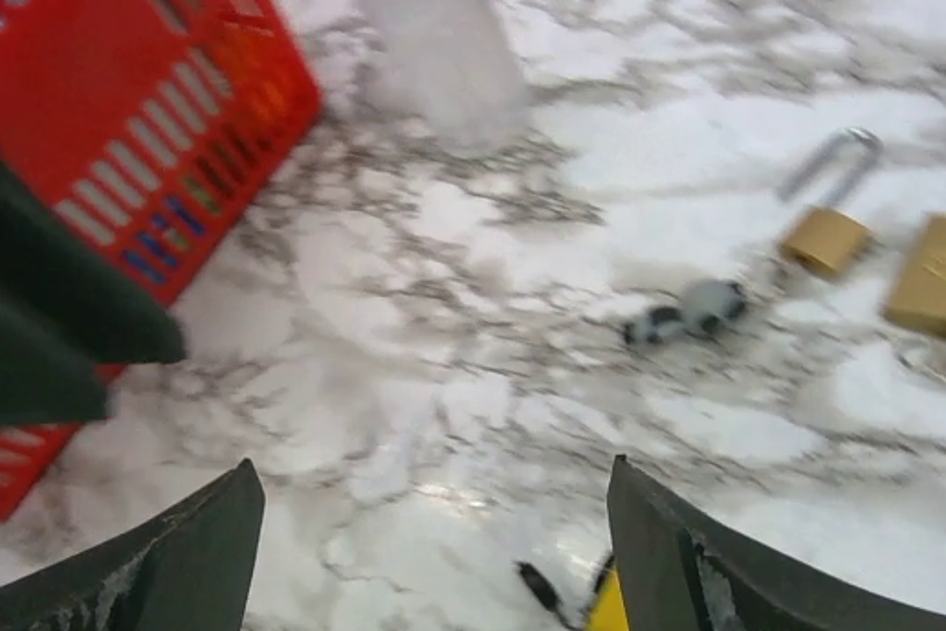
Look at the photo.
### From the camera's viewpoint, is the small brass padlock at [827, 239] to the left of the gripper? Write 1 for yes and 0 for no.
0

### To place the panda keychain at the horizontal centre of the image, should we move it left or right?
left

